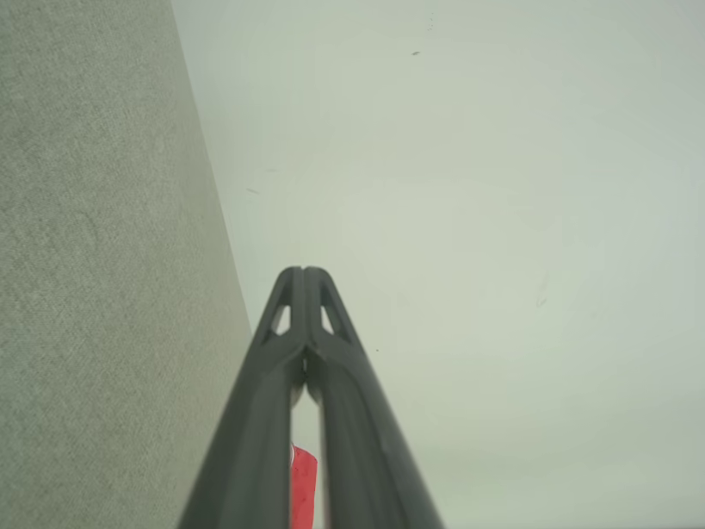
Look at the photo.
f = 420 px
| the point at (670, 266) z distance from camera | 76 centimetres |
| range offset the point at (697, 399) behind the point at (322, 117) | 40 centimetres |
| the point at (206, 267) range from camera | 38 centimetres |
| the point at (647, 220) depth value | 70 centimetres |
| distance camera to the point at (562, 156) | 64 centimetres |
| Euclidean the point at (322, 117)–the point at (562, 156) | 35 centimetres |
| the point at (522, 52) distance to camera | 56 centimetres |
